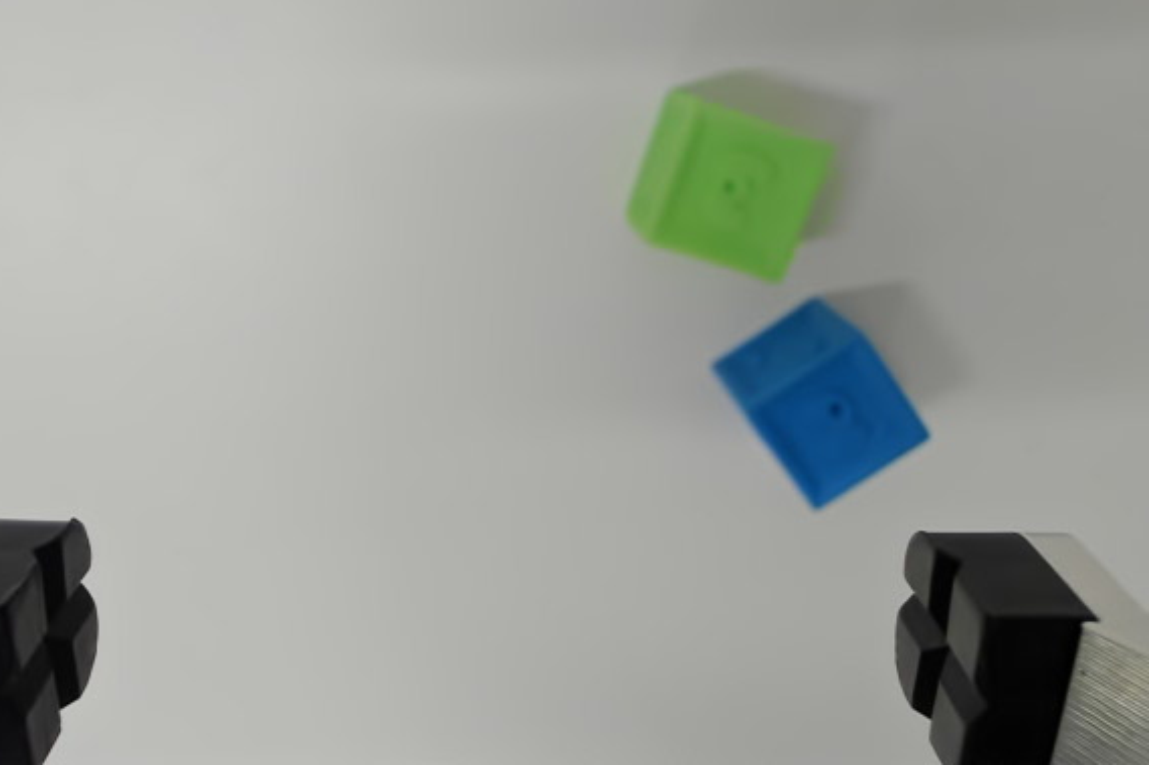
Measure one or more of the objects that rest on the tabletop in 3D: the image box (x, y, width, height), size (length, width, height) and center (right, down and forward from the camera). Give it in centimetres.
- green cube: [628, 89, 206, 192]; [6.0, 5.4, 5.2]; [5.5, -7.8, 39.6] cm
- blue cube: [715, 299, 214, 208]; [5.7, 5.4, 5.2]; [9.7, 0.4, 42.9] cm

